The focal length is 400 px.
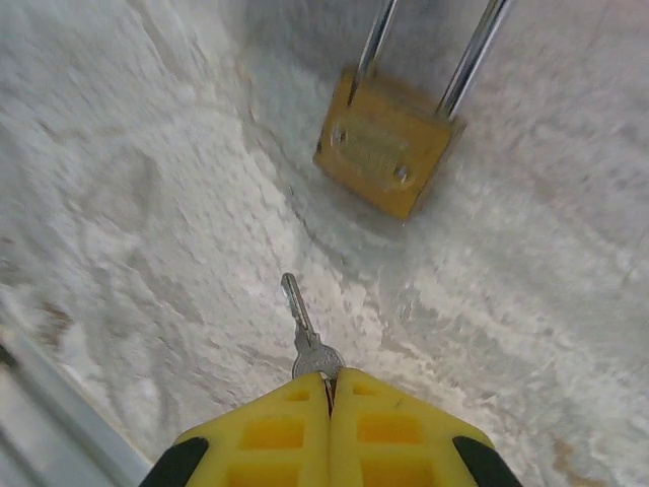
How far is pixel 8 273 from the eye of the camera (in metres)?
0.159

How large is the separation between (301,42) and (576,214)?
86 mm

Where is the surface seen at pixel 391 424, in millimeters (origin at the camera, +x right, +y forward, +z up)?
(12, 72, -33)

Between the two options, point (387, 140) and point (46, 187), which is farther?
point (46, 187)

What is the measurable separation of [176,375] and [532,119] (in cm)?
12.6

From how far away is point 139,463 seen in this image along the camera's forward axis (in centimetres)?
13.1

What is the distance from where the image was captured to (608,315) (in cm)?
8.7

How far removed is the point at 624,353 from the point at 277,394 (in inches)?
2.97

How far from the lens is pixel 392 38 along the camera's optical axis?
0.345ft

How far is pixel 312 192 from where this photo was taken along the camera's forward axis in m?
0.113

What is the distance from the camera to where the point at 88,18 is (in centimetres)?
14.7

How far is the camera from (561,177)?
91 millimetres

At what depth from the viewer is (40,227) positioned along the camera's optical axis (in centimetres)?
15.3

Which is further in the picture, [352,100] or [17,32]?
[17,32]

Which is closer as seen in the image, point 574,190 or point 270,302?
point 574,190

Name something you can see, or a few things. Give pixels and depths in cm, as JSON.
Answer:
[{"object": "key", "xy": [302, 327], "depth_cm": 11.3}, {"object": "pale marbled table", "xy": [122, 203], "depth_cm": 13.8}]

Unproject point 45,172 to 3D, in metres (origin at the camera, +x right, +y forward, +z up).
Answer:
(-0.110, 0.153, 0.027)

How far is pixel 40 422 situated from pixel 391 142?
16.5 centimetres
